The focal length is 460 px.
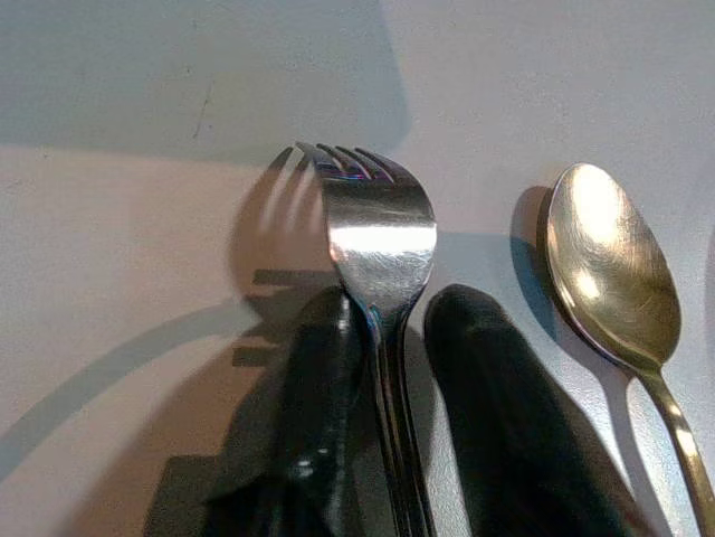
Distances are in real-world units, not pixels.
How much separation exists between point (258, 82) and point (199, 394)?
101 millimetres

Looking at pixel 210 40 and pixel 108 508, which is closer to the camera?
pixel 108 508

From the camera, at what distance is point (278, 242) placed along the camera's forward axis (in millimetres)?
119

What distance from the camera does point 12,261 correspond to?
0.337ft

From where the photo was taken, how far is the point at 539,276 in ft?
0.433

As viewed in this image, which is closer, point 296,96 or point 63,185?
point 63,185

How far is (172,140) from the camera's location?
12.9 centimetres

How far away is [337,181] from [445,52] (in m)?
0.104

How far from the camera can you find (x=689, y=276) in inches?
5.84

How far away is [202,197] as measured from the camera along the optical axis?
0.398ft

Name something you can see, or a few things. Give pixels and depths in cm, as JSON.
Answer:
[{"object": "steel fork", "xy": [379, 223], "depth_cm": 10.4}]

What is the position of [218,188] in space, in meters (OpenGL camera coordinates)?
(-0.039, 0.022, -0.124)

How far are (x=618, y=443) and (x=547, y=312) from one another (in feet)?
0.119

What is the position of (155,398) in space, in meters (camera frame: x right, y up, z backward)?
(-0.044, -0.027, -0.096)

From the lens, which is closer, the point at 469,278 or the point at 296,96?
the point at 469,278

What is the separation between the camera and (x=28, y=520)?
81 millimetres

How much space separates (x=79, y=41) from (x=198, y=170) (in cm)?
6.3

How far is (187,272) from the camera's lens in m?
0.110
